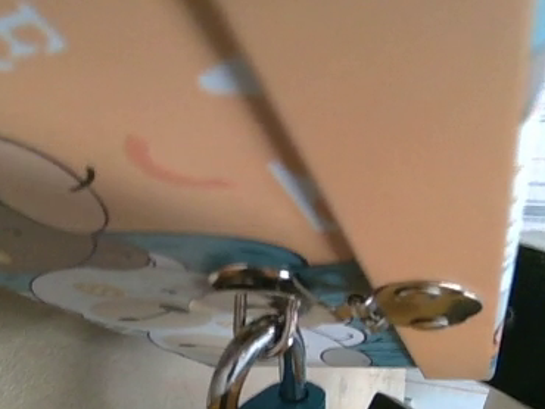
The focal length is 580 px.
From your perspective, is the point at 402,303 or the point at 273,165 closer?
the point at 273,165

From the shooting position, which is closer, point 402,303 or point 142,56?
point 142,56

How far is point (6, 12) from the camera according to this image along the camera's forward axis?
0.037 meters

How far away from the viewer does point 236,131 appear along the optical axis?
0.046m

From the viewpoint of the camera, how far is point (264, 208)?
0.057 m

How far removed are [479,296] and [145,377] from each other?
114 mm

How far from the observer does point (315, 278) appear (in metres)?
0.073

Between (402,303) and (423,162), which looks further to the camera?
(402,303)

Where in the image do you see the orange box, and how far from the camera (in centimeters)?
(361, 50), 3.7 centimeters

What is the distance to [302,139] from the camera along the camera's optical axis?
45 millimetres

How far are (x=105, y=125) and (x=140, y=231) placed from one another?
0.81 inches

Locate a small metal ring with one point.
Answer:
(249,280)

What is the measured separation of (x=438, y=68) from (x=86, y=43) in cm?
2.3

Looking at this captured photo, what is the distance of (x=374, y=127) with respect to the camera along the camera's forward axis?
0.142ft

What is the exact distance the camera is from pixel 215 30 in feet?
0.121

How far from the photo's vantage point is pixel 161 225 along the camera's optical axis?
0.208 ft

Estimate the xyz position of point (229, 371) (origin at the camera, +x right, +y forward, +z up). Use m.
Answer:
(-0.006, 0.074, -0.022)

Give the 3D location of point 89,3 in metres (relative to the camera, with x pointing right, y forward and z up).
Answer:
(-0.012, 0.036, 0.013)

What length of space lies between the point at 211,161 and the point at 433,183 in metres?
0.019
